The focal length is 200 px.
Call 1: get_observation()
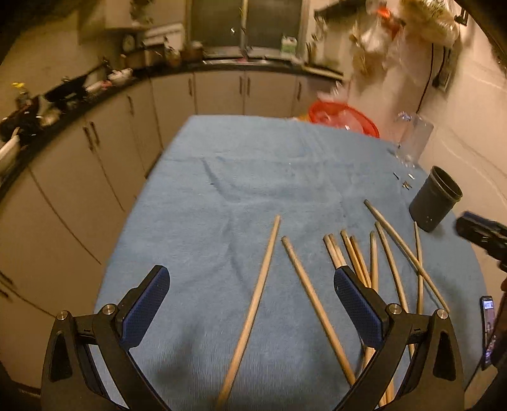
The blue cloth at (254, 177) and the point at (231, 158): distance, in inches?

They're about 2.6 inches apart.

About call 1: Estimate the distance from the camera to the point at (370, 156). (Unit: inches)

Roughly 15.6 inches.

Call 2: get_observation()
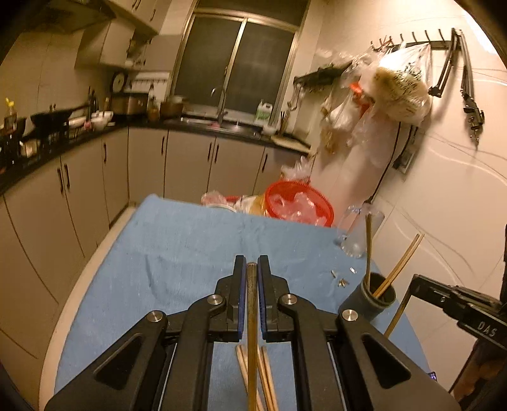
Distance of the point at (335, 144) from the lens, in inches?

Its depth is about 38.9 inches.

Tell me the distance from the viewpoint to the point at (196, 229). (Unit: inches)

I'd estimate 17.8 inches.

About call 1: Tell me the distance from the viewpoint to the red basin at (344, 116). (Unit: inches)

Roughly 25.8 inches from the viewpoint.

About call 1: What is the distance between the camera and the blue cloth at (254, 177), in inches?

Somewhere near 11.7 inches.

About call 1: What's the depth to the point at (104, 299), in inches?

Maybe 5.8 inches.

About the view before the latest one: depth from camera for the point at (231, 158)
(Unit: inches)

It's 13.0 inches away.

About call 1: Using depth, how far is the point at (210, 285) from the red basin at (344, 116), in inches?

Straight line: 30.4 inches.

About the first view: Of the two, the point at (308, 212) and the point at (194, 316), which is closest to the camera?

The point at (194, 316) is closest.

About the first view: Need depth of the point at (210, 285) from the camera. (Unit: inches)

7.1 inches from the camera.

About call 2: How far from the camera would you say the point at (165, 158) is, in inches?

The point at (165, 158) sits about 53.0 inches away.

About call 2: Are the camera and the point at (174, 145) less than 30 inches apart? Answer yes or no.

no

